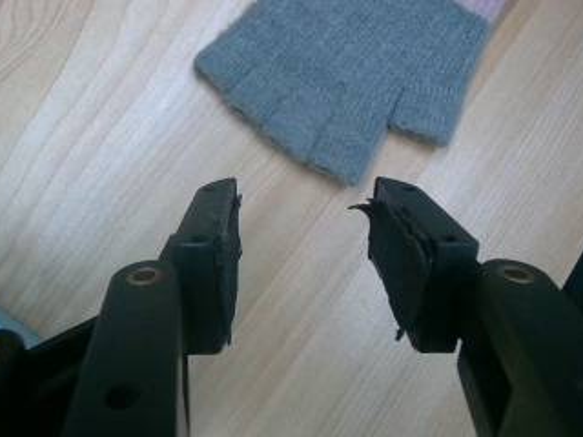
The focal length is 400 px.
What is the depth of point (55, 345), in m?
0.069
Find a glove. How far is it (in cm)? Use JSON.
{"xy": [348, 77], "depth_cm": 17.9}
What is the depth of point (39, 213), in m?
0.168
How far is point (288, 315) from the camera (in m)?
0.168
